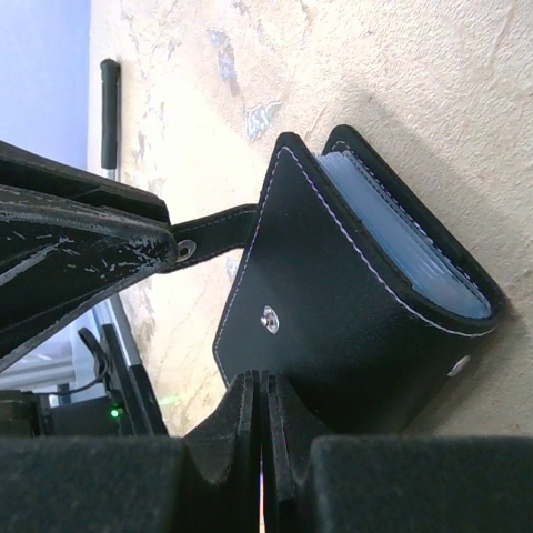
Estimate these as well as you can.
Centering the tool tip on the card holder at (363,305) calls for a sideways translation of 0.024 m to the right.
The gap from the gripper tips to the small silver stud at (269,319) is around 0.022 m.
